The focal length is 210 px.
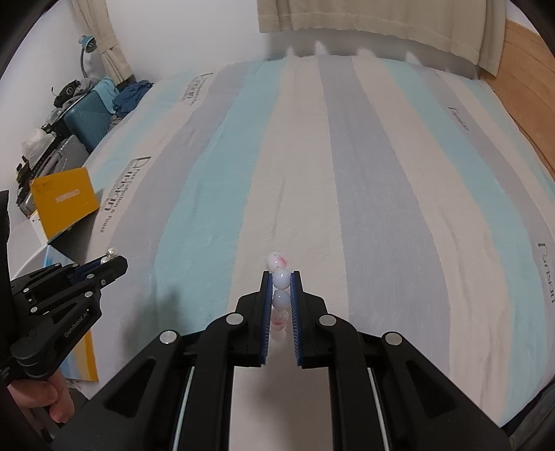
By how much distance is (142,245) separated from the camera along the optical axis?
12.65 inches

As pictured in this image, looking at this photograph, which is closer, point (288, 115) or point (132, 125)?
point (288, 115)

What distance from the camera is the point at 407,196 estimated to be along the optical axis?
0.32 m

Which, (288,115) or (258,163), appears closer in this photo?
(258,163)

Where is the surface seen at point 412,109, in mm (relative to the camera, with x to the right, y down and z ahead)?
(400, -360, 499)

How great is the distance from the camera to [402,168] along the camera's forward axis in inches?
14.27

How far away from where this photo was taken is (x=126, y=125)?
27.41 inches

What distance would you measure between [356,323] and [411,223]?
0.18m

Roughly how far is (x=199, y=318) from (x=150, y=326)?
3.48 inches

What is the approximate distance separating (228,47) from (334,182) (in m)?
0.97

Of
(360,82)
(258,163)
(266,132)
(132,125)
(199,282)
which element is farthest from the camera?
(132,125)

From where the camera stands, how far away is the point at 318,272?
0.27 metres

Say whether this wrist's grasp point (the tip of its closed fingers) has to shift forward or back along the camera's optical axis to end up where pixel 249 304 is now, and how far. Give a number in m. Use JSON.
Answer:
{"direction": "back", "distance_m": 0.041}

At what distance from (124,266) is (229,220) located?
7.54 inches

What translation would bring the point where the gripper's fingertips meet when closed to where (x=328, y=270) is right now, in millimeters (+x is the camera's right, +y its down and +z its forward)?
(58, 20, 139)

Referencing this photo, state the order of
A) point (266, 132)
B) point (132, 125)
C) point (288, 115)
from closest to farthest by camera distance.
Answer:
point (266, 132), point (288, 115), point (132, 125)

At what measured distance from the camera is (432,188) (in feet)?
1.07

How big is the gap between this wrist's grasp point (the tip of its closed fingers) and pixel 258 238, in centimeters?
18.1

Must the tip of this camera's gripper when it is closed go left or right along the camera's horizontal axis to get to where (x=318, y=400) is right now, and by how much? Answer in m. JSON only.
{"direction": "right", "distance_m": 0.039}

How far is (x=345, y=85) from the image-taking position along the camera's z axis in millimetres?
594

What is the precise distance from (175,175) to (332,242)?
36.1 centimetres

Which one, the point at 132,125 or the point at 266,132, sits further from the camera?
the point at 132,125

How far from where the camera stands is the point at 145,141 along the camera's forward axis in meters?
0.56

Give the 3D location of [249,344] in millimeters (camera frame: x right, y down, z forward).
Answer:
(-12, 41, 65)

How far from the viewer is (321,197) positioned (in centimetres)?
33.9

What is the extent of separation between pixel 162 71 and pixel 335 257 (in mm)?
1300

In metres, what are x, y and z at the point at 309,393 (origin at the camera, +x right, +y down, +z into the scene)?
(0.030, 0.191, 0.187)
